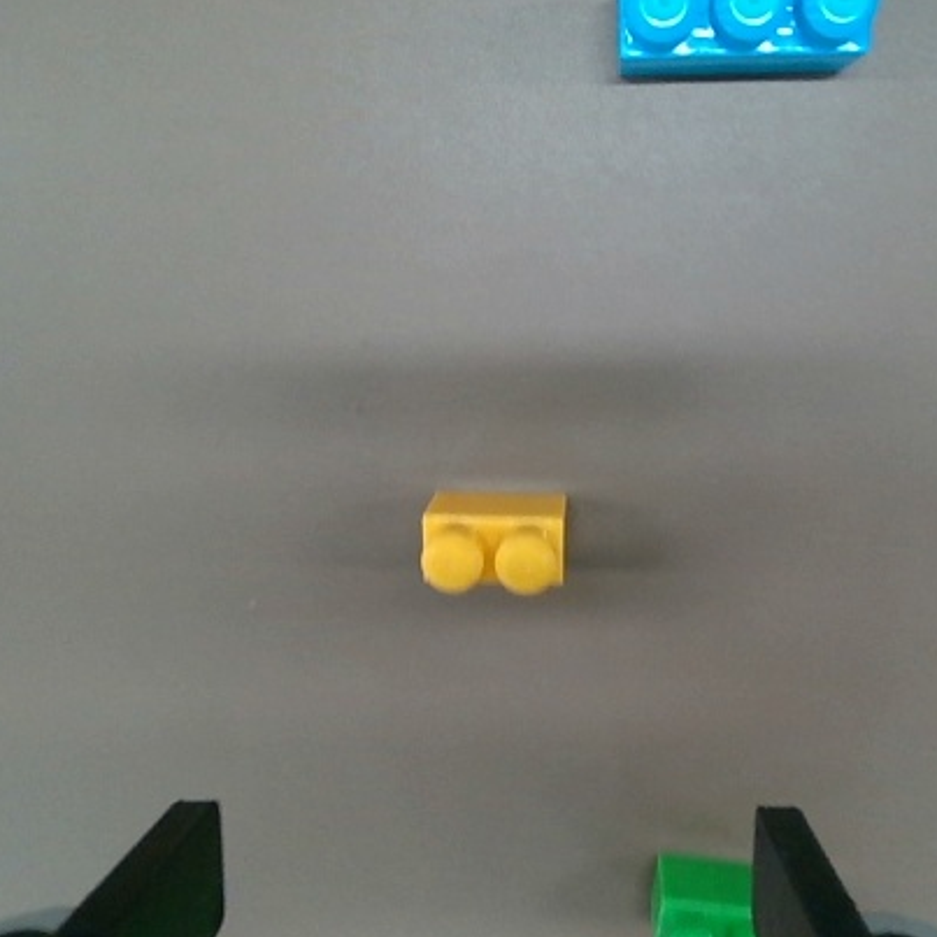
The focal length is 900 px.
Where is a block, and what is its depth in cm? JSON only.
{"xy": [745, 19], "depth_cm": 32.1}
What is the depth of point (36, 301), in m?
0.410
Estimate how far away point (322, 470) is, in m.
0.428
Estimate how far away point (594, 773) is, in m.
0.468
